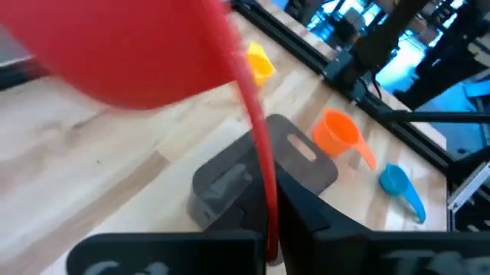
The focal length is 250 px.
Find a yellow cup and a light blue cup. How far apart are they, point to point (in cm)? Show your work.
Yellow cup: pixel (259, 62), depth ≈ 53.9 cm
Light blue cup: pixel (395, 182), depth ≈ 51.4 cm
Gap in the image plane ≈ 38.4 cm
Depth gap = 53.9 − 51.4 = 2.5 cm
Total distance = √(gap in the image plane² + depth gap²) = √(38.4² + 2.5²) = 38.5 cm
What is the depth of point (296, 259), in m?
0.073
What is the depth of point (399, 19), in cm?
48.1
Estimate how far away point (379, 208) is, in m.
0.487
